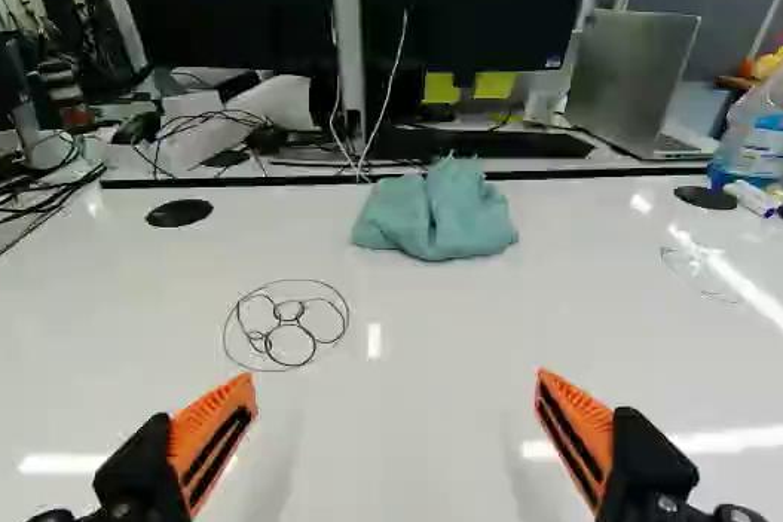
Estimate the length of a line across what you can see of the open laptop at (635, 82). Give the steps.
Actual size ≈ 24.9 cm
Opposite edges: (635, 12), (635, 156)
Apparent size = 156 - 12 = 144 px
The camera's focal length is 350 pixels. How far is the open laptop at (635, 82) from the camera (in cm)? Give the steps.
Depth = focal length * actual size / apparent size = 350 * 24.9 / 144 = 60.5 cm
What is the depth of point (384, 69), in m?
0.642
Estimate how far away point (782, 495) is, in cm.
21.8
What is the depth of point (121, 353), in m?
0.304
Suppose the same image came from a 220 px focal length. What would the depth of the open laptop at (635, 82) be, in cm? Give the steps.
Depth = focal length * actual size / apparent size = 220 * 24.9 / 144 = 38.0 cm
